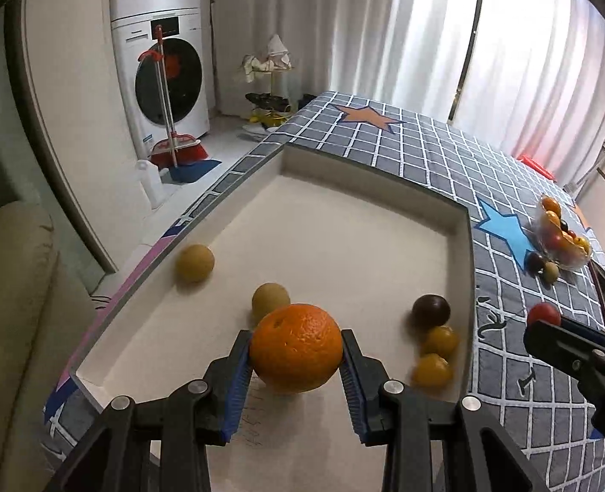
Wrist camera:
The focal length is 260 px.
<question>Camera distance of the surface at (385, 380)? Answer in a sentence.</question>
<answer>That's 7.8 cm.</answer>
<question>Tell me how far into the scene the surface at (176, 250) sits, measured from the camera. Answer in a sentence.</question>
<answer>That's 17.0 cm.</answer>
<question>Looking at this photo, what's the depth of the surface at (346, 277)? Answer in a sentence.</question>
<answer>The surface at (346, 277) sits about 20.0 cm away.</answer>
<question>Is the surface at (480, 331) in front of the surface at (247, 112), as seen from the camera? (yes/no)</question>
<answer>Yes.</answer>
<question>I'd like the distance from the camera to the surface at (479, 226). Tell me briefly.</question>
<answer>Approximately 26.8 cm.</answer>
